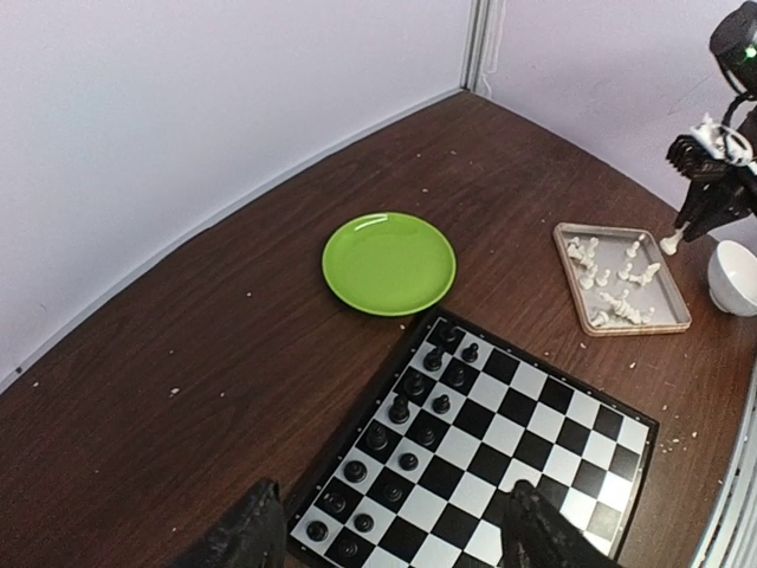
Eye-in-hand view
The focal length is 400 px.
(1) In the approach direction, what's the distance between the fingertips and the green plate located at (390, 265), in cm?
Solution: 37.2 centimetres.
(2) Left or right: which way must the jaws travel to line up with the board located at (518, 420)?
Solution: Right.
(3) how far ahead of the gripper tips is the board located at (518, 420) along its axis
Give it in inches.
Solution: 8.1 inches.
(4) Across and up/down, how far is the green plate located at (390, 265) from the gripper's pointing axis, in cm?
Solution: 0.3 centimetres to the left / 7.1 centimetres down.
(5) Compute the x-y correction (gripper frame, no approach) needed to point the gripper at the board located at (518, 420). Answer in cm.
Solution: 11.8 centimetres to the right / 16.2 centimetres down.
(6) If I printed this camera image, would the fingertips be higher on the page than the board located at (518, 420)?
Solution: No.
